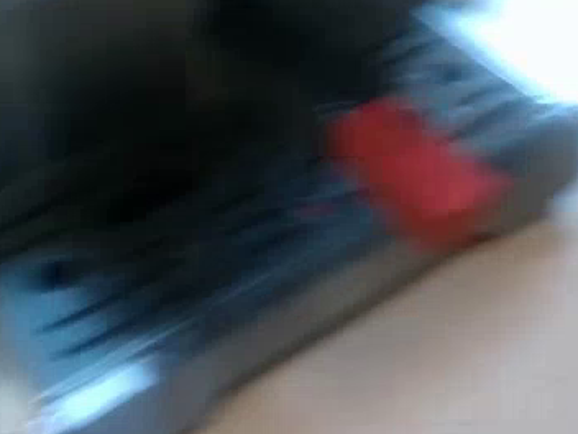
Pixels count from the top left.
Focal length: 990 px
distance from camera to the spot at pixel [255, 277] - 42.2 cm
the slotted drip tray at [232, 306] depth (from camera) - 41.4 cm
range to the counter at [527, 387] - 45.3 cm
d(the spot at pixel [194, 173], the spot at pixel [422, 326]) - 13.0 cm
the counter at [527, 387] to the slotted drip tray at [232, 306] dist - 14.2 cm
sensor-to-spot at pixel [422, 326] distance - 47.4 cm
the spot at pixel [493, 63] distance from viewpoint - 52.2 cm
